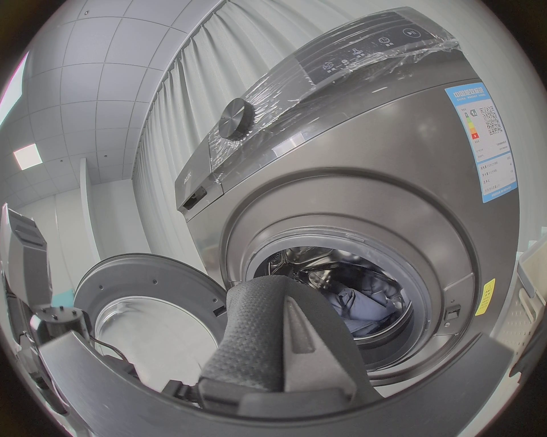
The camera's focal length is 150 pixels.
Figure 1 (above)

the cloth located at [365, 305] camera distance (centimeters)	35
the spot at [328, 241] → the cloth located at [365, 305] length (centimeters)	36
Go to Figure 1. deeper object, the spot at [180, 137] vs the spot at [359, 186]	spot at [180, 137]
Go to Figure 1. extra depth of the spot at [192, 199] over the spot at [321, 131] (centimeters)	17
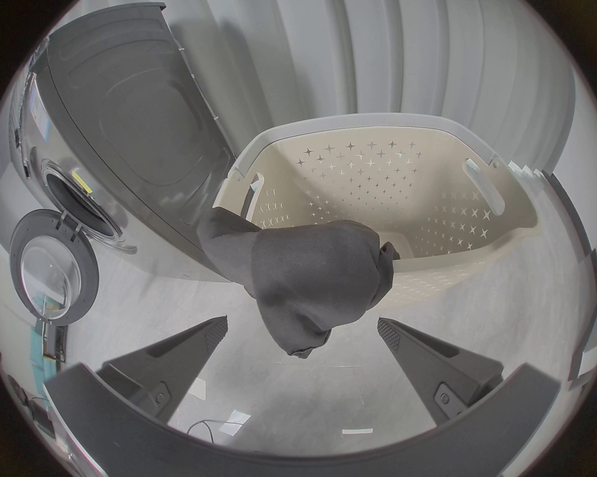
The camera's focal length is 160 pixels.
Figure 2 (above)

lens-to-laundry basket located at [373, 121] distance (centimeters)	23
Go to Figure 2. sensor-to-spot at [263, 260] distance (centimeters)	11
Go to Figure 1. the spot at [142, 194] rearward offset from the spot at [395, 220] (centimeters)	233
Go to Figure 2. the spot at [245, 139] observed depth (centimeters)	58
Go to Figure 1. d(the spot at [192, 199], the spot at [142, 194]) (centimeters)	338
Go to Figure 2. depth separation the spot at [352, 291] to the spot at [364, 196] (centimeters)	26
